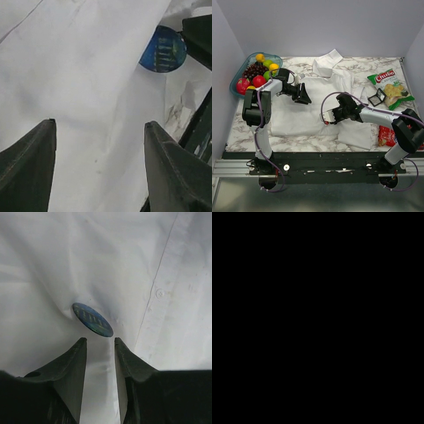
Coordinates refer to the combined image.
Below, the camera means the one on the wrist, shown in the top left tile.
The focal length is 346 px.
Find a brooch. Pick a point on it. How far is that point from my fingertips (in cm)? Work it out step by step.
Where the fingertips would meet: pixel (99, 127), depth ≈ 14.9 cm
Brooch: pixel (162, 49), depth ≈ 27.1 cm
Ahead = object depth - fingertip depth = 27.1 - 14.9 = 12.2 cm
Right of the fingertips ≈ 4.4 cm
Down from the fingertips ≈ -4.6 cm
Distance = √(ahead² + right² + down²) = √(12.2² + 4.4² + (-4.6)²) = 13.8 cm
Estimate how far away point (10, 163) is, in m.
0.09
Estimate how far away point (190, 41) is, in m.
0.27
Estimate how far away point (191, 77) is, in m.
0.37
